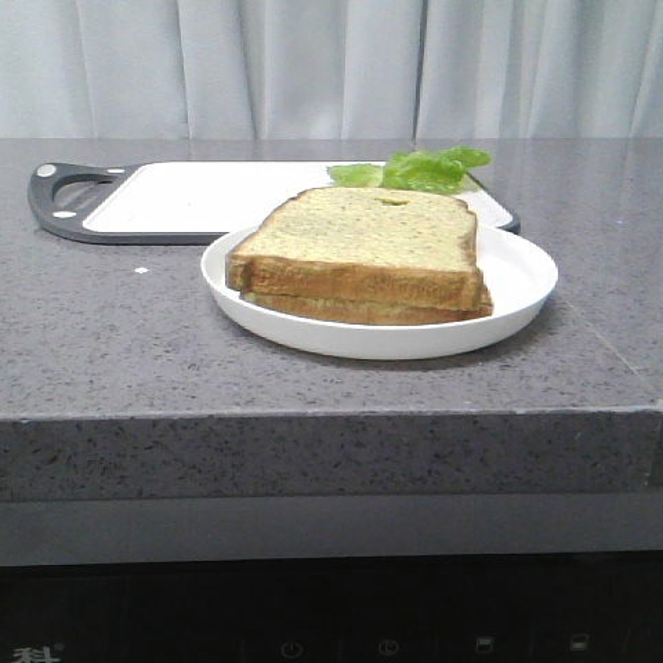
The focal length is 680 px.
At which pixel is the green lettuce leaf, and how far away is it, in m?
(438, 167), 0.542 m
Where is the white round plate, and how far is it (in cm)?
(514, 270), 38.3 cm
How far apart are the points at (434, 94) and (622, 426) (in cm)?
64.8
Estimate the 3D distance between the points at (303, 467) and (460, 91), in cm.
69.2
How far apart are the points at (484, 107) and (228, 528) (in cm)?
70.6
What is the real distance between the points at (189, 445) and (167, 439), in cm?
0.9
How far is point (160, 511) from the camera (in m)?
0.301
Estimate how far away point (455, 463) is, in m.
0.271
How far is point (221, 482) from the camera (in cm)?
27.2
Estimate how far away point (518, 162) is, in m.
0.875
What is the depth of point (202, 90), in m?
0.813
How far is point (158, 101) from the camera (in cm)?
82.4
